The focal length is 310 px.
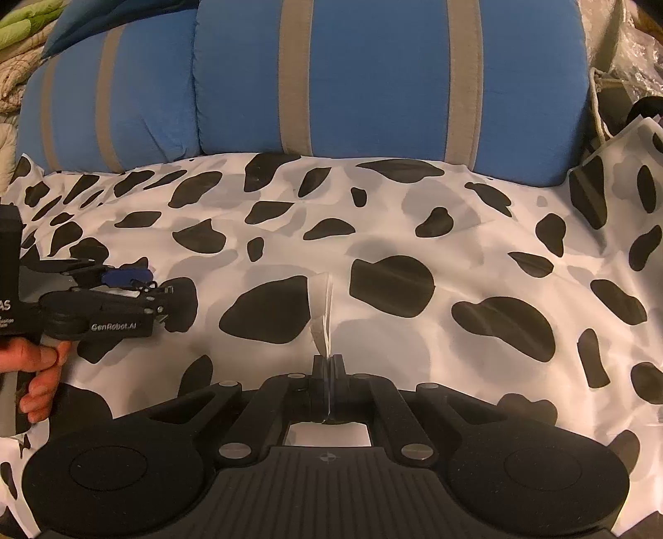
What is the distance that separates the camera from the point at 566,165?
0.982 ft

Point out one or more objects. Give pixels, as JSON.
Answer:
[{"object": "clear plastic bag", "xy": [321, 307]}]

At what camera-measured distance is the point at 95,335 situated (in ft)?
0.530

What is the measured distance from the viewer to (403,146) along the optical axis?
359 mm

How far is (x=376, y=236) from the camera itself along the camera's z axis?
0.930 ft

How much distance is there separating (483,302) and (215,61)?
468 mm

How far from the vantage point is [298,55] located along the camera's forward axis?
1.045ft

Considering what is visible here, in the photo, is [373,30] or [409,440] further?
[373,30]

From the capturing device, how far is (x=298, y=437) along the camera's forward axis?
168mm

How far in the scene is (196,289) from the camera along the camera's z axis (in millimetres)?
271

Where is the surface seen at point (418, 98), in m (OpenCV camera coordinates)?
(0.111, -0.229, 0.315)

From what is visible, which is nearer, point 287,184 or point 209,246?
point 209,246

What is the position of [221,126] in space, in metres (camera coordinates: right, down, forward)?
(-0.163, -0.250, 0.415)

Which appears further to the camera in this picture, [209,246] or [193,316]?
[209,246]

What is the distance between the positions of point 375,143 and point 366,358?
286 mm

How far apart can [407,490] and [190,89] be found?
56.3cm

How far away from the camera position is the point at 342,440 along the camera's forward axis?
0.159 m

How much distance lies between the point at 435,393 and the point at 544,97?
0.400m
